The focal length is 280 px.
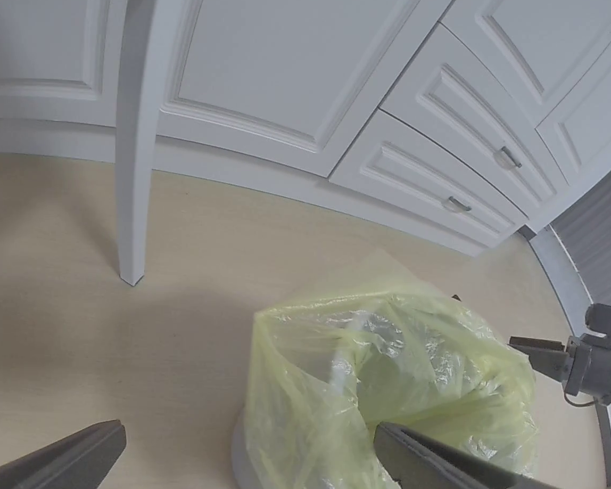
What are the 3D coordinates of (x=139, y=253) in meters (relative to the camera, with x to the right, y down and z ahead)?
(-0.200, 0.006, 0.298)

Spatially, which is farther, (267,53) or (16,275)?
(267,53)

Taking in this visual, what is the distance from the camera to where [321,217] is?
0.66 metres

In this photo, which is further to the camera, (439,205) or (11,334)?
(439,205)

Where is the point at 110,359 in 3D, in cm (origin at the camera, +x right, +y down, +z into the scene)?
(-23.0, 13.3, 25.7)

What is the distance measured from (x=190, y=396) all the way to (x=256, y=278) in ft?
0.72

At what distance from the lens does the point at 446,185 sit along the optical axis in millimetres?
681

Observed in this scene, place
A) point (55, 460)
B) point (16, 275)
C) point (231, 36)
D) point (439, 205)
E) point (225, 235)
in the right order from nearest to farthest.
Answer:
point (55, 460) → point (16, 275) → point (231, 36) → point (225, 235) → point (439, 205)

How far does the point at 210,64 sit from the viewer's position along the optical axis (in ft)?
1.20

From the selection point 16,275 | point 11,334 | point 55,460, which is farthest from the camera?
point 16,275

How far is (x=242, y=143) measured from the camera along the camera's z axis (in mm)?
491

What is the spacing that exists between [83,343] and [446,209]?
86.3 cm

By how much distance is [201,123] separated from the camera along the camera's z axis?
0.44 metres

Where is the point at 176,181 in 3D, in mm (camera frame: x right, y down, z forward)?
(-245, -130, 503)

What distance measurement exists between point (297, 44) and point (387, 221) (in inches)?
20.16

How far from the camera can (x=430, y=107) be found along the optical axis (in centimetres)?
49.9

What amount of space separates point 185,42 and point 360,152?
368 mm

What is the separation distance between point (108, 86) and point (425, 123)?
0.56 m

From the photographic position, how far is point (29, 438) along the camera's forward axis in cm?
15.1

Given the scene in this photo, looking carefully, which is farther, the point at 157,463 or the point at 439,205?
the point at 439,205

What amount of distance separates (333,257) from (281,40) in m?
0.40

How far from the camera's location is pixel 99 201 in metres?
0.38

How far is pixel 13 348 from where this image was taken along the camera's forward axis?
19.5cm
